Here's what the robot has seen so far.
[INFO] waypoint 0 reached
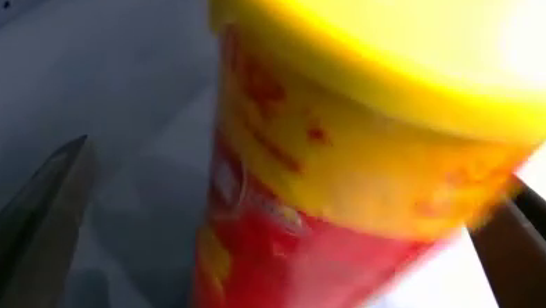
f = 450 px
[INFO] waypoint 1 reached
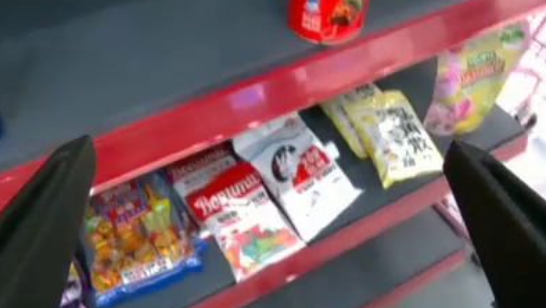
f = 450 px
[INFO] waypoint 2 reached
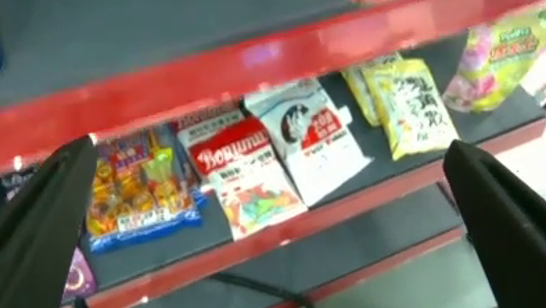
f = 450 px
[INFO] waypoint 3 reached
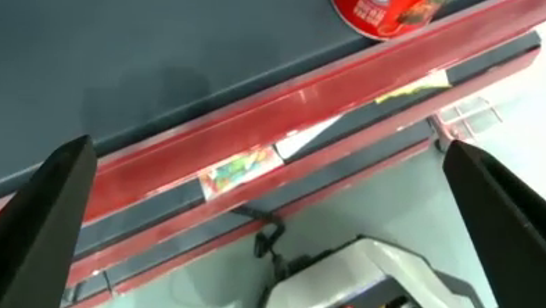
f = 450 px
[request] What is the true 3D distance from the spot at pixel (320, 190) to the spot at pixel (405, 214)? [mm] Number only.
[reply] 263
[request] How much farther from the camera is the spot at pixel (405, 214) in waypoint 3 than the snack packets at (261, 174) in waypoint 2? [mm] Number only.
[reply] 527
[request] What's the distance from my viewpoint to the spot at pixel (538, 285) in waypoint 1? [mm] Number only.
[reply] 93
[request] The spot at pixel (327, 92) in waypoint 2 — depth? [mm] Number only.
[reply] 837
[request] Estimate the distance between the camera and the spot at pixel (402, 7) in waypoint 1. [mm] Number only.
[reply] 419
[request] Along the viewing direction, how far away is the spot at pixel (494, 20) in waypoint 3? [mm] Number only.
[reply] 304
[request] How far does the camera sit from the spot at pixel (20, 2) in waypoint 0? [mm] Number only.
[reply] 319
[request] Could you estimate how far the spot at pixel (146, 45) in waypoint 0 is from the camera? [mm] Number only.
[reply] 341
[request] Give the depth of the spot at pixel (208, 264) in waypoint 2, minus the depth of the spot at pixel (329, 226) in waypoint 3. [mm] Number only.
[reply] -487
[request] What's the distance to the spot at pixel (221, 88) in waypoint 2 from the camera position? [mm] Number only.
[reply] 327
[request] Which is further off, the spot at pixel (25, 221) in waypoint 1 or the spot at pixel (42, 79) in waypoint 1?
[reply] spot at pixel (42, 79) in waypoint 1
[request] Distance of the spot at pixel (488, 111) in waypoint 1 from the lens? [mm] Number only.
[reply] 892
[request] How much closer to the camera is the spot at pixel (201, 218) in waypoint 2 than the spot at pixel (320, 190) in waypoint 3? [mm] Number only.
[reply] 447
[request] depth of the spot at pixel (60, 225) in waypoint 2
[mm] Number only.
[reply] 97
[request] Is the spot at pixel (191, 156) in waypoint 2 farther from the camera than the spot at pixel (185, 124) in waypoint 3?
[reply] yep
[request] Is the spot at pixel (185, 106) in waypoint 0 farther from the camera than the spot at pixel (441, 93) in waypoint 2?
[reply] nope
